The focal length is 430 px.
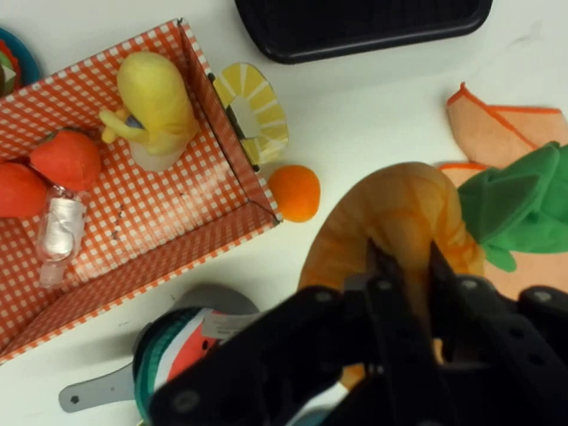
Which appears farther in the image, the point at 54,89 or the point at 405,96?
the point at 405,96

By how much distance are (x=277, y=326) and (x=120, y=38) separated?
41.4cm

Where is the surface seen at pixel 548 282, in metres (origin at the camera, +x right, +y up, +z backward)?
(0.295, -0.078, -0.462)

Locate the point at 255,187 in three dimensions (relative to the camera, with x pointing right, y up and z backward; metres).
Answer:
(-0.025, 0.022, -0.385)

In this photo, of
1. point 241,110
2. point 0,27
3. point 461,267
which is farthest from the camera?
point 0,27

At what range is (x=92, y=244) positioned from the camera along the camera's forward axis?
44.6 cm

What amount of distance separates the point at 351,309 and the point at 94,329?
1.349 ft

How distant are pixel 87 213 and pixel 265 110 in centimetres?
22.2

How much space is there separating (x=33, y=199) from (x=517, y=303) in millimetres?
409

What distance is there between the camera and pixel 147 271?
1.280ft

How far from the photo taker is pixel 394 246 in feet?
0.49

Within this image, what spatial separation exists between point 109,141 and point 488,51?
389 mm

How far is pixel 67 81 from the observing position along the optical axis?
1.146ft

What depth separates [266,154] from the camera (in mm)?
345

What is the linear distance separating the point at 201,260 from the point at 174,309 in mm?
57

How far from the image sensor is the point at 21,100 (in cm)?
34.8

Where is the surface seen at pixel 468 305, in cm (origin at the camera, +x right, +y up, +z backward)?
(4.9, -2.5, -11.3)

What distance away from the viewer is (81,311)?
0.37m

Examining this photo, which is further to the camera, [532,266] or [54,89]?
[532,266]

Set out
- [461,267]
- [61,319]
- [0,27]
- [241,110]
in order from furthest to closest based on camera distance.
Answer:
[0,27] → [61,319] → [241,110] → [461,267]

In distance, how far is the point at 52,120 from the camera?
0.39 metres

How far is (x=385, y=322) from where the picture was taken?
10.1cm

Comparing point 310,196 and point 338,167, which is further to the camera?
point 338,167
